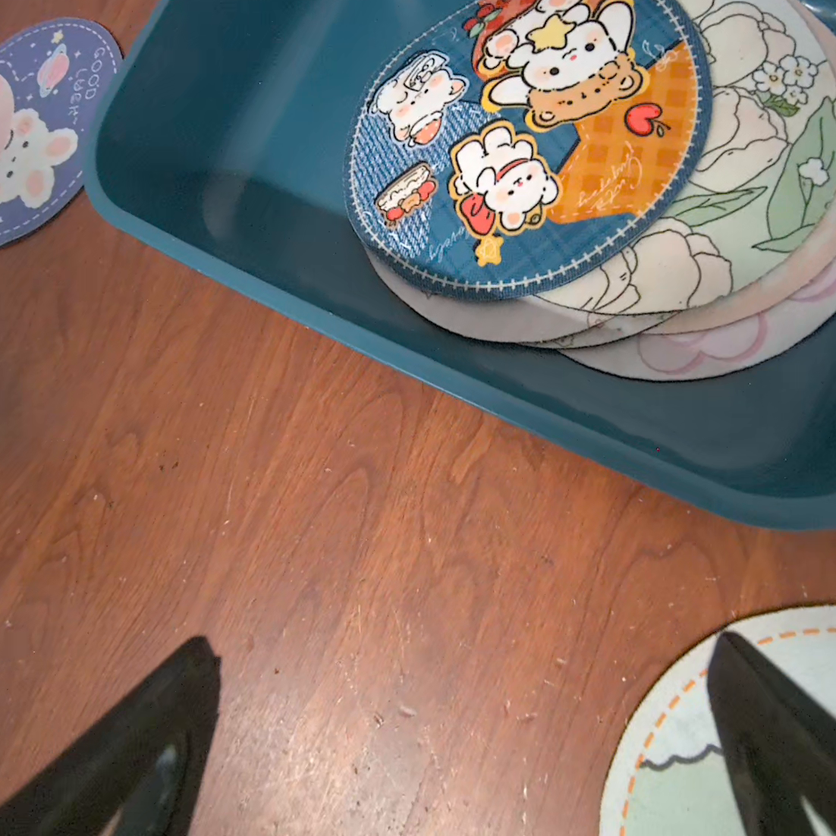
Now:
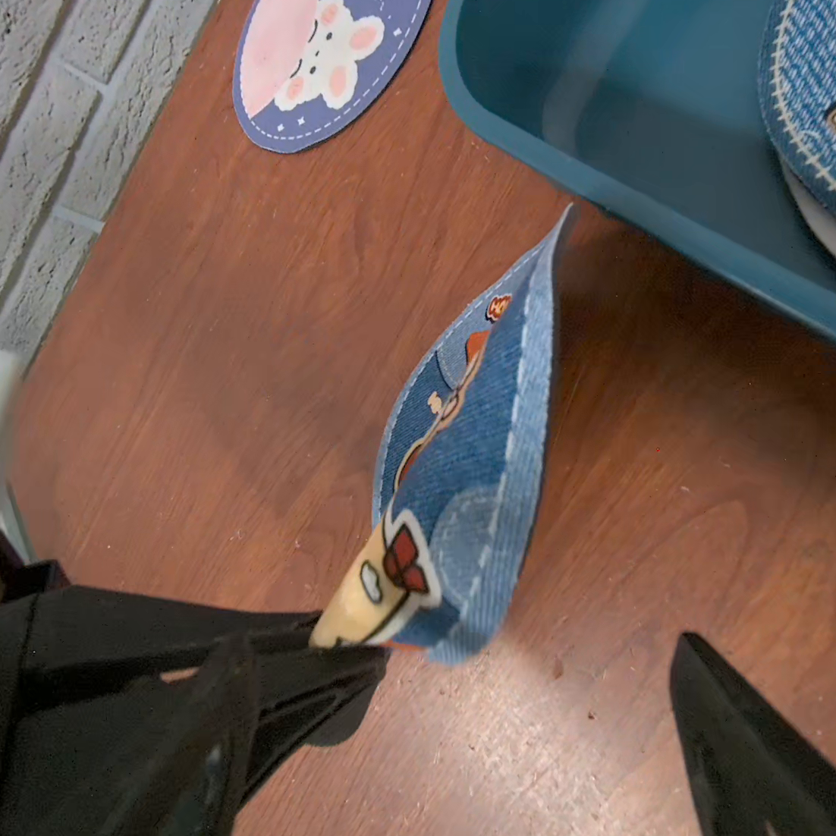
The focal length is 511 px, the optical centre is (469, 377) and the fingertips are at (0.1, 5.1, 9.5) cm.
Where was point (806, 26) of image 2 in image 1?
[364, 144]
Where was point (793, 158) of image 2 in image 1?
[359, 229]
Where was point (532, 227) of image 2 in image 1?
[210, 295]
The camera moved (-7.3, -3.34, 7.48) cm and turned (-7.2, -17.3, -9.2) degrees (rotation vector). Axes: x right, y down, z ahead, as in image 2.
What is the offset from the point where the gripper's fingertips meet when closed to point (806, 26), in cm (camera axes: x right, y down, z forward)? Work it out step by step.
Same point in image 1: (364, 144)
Lens distortion: small
With the camera's turn undone = (364, 144) rotated by (7.2, 17.3, 9.2) degrees = (564, 60)
Disparity in x = 564 - 806 = -242 px
Pixels from centre = 564 - 469 = 95 px
Depth = (focal length · move right - pixels from centre · move ahead) / disparity = (511 · (-7.3) - 95 · 7.48) / (-242) = (-3730.3 - 710.6) / (-242) = -4440.9 / (-242) = 18.4 cm
Right of the camera ≈ 12.2 cm
Down from the camera ≈ -11.9 cm
Offset = (right, down, depth) - fingertips = (12.2, -11.9, 18.4) - (0.1, 5.1, 9.5) = (12.1, -17.0, 8.9) cm
Would closing now pinch that exact spot? no
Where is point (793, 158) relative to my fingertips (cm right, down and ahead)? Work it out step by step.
Same point in image 1: (359, 229)
Lens distortion: small
With the camera's turn undone = (359, 229) rotated by (7.2, 17.3, 9.2) degrees = (544, 155)
Disparity in x = 544 - 793 = -249 px
Pixels from centre = 544 - 469 = 75 px
Depth = (focal length · move right - pixels from centre · move ahead) / disparity = (511 · (-7.3) - 75 · 7.48) / (-249) = (-3730.3 - 561) / (-249) = -4291.3 / (-249) = 17.2 cm
Right of the camera ≈ 10.9 cm
Down from the camera ≈ -6.9 cm
Offset = (right, down, depth) - fingertips = (10.9, -6.9, 17.2) - (0.1, 5.1, 9.5) = (10.8, -12.0, 7.7) cm
Would closing now pinch that exact spot? no
